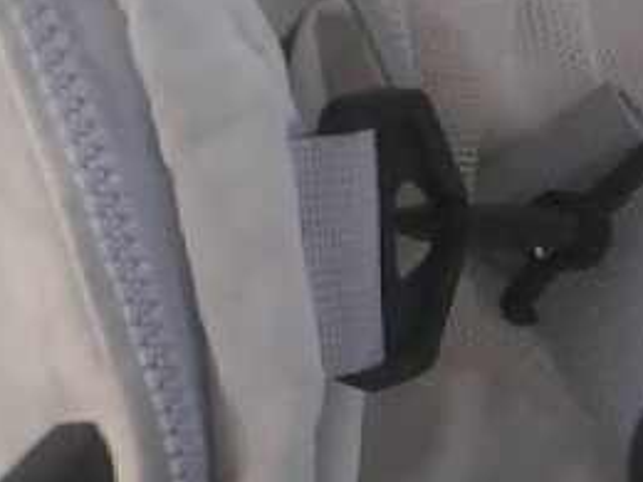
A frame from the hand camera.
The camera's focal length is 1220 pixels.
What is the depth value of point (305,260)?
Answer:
around 0.185m
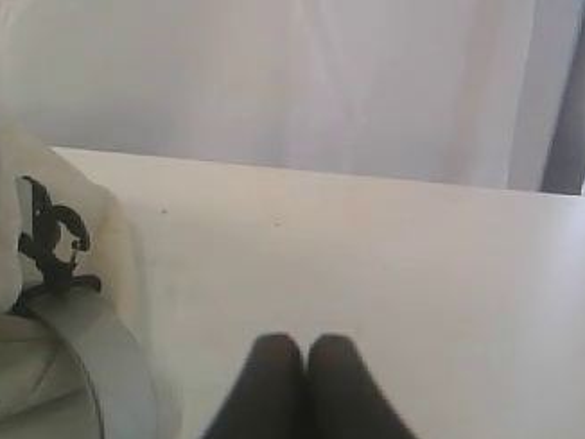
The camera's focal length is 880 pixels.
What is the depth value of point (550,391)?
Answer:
around 0.491m
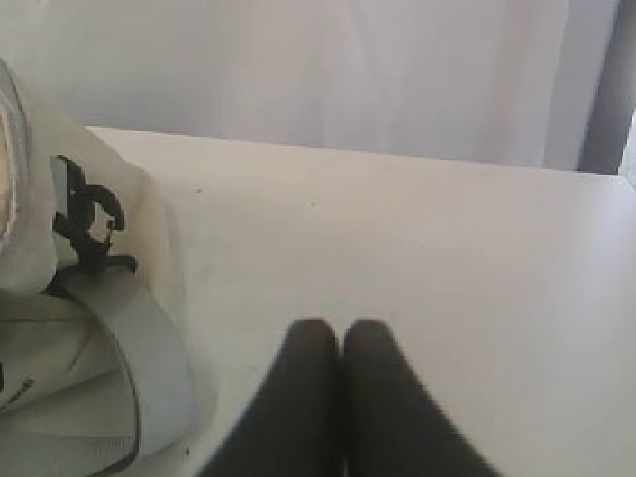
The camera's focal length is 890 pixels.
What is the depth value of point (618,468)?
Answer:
around 0.426m
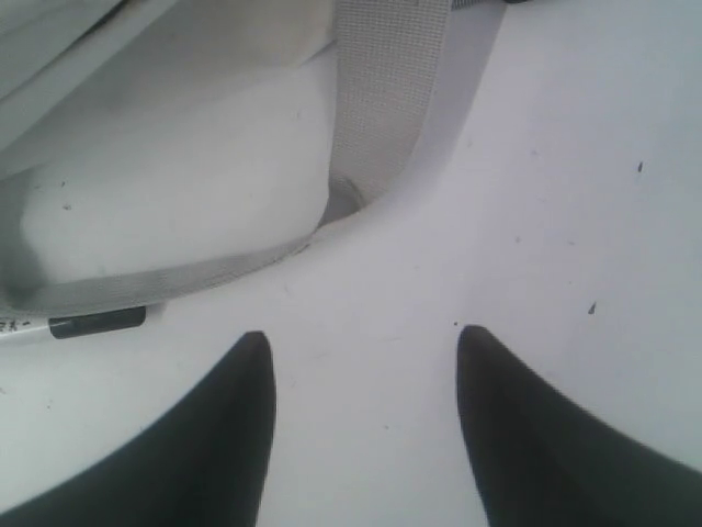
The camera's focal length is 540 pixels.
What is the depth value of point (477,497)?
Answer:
around 0.232m
